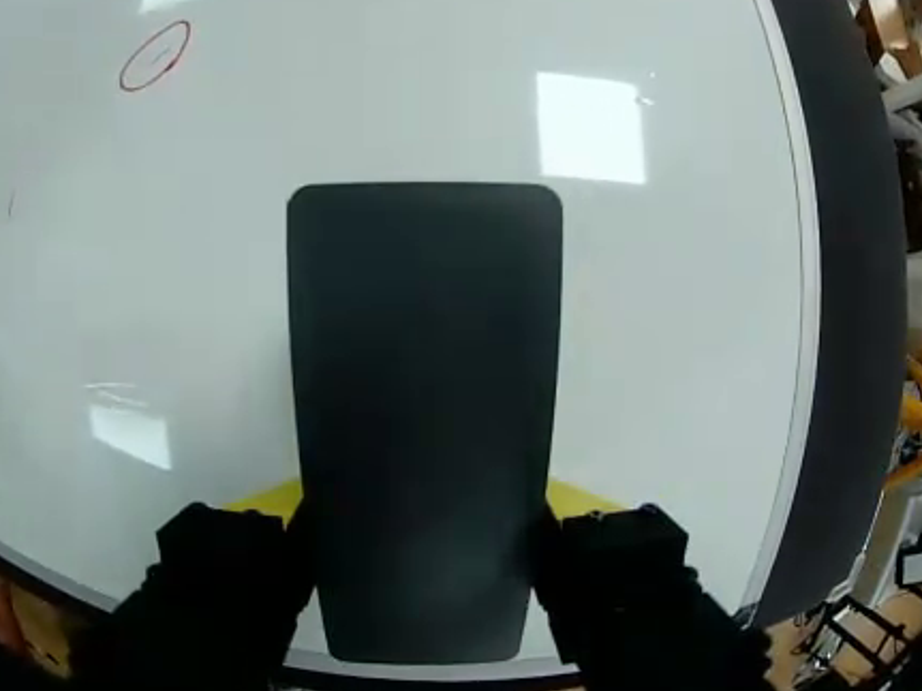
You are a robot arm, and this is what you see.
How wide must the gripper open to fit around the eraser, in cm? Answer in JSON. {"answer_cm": 4.9}
